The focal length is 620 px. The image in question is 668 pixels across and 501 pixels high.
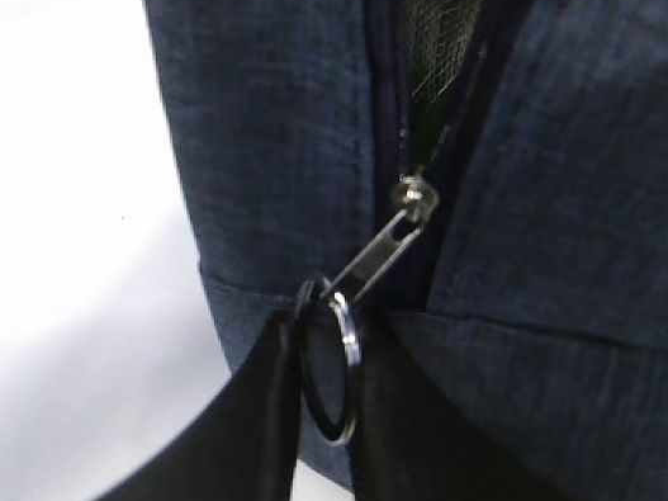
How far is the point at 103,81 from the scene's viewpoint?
419 mm

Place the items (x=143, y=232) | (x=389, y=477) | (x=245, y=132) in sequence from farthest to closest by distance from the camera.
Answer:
(x=143, y=232) > (x=245, y=132) > (x=389, y=477)

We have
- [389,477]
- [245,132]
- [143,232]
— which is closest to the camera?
[389,477]

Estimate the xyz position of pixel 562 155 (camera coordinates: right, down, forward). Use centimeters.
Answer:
(2.9, -1.2, 8.0)

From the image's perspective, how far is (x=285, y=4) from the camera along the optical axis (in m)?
0.084

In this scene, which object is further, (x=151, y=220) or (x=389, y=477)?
(x=151, y=220)

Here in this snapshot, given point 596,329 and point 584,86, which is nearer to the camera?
point 584,86

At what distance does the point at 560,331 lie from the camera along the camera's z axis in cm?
10.7

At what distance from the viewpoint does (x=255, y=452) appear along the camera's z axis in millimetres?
74

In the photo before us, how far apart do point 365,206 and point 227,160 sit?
2.5 cm

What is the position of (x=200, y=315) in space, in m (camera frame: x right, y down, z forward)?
(-0.052, 0.025, 0.246)

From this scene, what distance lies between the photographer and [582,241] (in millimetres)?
89

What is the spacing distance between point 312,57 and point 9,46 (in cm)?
51.4

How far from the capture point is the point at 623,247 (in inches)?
3.48

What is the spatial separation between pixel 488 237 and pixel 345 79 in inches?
1.25

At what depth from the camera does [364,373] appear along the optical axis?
95mm

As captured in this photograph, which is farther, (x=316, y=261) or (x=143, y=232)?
(x=143, y=232)

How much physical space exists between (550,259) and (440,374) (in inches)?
1.41

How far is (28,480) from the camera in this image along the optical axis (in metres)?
0.210

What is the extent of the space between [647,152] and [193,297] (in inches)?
8.01

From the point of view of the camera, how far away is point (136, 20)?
1.596ft

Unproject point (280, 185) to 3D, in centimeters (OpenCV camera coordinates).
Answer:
(-0.9, -1.1, 10.5)

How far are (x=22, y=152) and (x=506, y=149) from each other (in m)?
0.360
